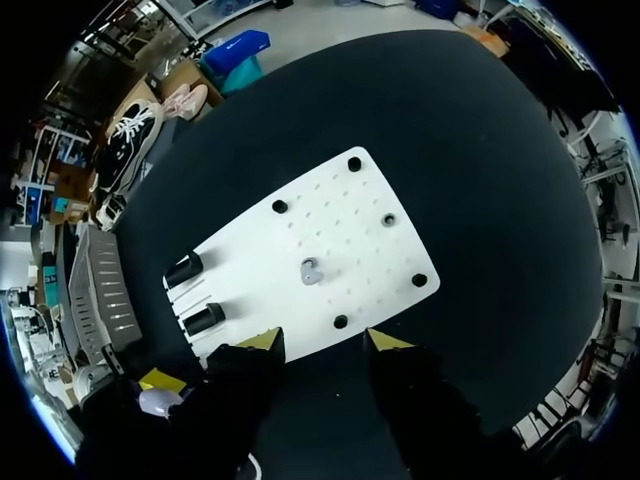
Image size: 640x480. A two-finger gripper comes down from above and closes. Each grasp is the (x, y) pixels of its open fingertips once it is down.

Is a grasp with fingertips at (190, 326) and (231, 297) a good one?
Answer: Yes

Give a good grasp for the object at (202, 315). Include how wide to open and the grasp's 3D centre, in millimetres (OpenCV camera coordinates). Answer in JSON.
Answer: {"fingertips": [[202, 300], [219, 334]], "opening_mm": 43, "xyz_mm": [-128, 75, 205]}

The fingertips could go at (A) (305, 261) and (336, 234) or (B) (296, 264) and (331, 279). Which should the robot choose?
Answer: B

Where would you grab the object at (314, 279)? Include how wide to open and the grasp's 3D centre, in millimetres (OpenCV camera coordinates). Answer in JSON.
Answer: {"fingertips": [[298, 282], [329, 257]], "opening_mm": 36, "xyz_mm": [-9, 17, 186]}

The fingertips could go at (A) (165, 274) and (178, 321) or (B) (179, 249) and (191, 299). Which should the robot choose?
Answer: B

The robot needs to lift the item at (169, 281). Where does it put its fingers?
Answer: [[183, 253], [197, 286]]

